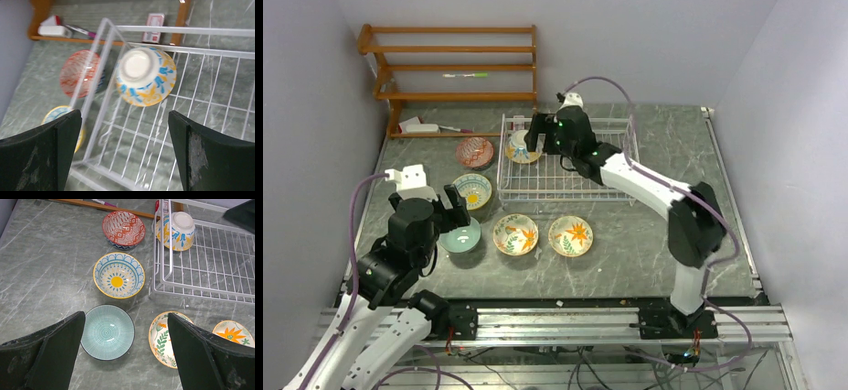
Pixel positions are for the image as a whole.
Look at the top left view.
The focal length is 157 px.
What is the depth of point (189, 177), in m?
0.10
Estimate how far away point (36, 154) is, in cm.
7.5
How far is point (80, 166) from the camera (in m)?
0.37
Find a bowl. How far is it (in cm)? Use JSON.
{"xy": [146, 75], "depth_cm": 25.2}
